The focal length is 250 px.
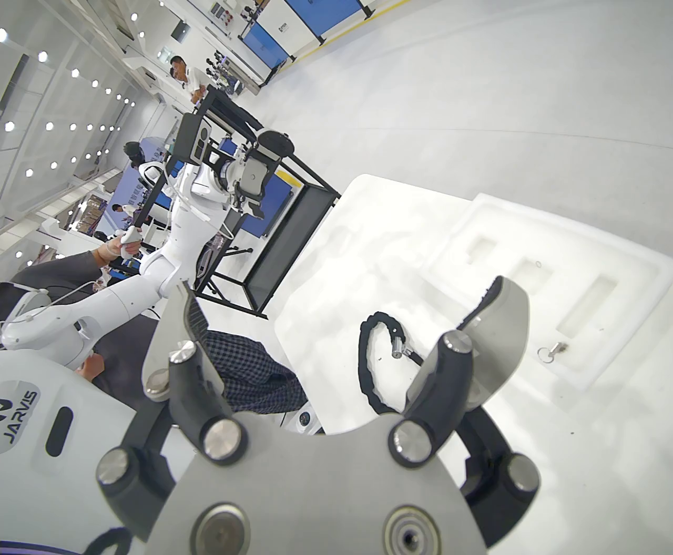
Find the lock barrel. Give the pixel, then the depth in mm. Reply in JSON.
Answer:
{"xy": [397, 348], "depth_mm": 489}

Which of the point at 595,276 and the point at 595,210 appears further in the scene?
the point at 595,210

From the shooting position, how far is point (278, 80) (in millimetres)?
4888

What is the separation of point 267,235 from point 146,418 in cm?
243.5

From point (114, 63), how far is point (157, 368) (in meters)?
7.791

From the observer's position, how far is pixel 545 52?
118.7 cm

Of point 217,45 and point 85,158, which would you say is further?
point 85,158

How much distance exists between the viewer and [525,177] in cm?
104.9

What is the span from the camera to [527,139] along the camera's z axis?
1106 mm

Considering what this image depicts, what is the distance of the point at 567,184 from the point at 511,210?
840mm

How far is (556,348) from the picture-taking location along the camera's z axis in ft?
1.052

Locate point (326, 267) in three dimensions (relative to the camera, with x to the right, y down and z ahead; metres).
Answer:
(-0.004, -0.004, 0.795)

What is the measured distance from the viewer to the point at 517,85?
1.243 m

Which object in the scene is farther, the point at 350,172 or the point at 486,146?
the point at 350,172

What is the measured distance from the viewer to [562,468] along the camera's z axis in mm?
291

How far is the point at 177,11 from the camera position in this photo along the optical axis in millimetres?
3988

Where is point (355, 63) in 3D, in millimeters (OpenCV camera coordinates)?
(332, -2357, 2762)

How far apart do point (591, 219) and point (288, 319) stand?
1.141 m
